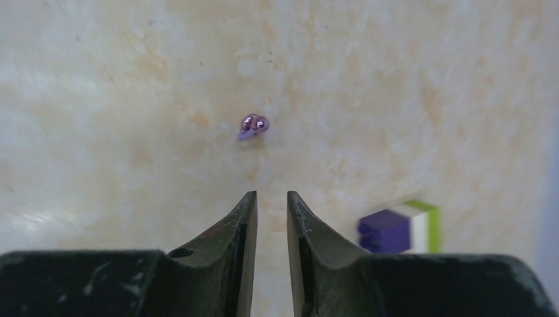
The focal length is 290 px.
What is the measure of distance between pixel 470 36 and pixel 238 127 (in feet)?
0.924

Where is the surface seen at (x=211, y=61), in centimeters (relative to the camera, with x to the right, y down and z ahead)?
(-5.0, -7.3, 21.1)

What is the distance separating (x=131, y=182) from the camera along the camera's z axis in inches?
7.94

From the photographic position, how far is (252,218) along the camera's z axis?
13.1cm

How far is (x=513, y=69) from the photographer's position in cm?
35.0

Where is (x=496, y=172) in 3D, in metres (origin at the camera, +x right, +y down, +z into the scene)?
(0.280, 0.016, 0.365)

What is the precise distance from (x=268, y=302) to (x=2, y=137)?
0.759 feet

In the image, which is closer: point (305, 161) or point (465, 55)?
point (305, 161)

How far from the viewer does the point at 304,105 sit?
0.246m

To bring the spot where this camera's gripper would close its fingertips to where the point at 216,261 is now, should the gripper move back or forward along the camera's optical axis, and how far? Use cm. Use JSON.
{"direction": "back", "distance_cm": 8.5}

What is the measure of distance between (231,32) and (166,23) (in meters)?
0.046

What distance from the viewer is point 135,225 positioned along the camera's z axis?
0.207 m

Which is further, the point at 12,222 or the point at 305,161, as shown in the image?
the point at 305,161

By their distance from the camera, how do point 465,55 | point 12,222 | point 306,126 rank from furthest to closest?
point 465,55
point 306,126
point 12,222

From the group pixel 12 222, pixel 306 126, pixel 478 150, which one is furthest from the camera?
pixel 478 150

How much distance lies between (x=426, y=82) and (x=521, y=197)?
0.820ft

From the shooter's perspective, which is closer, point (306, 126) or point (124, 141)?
point (124, 141)

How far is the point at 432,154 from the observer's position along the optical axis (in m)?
0.314

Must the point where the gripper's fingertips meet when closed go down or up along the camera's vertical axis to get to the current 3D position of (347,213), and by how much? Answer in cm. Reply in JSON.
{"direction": "down", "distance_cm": 3.2}

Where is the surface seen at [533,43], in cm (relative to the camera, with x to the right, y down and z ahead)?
(32.2, -14.8, 35.7)

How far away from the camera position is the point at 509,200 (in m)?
0.386

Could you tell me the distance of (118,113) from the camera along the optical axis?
0.192 meters

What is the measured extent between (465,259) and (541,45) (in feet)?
1.587

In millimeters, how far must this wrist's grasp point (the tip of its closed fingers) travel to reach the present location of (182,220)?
103

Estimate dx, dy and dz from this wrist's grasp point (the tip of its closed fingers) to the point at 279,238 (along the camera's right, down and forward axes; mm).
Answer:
(3, 49, 105)

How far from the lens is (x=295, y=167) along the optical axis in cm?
25.1

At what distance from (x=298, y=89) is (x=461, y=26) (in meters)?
0.209
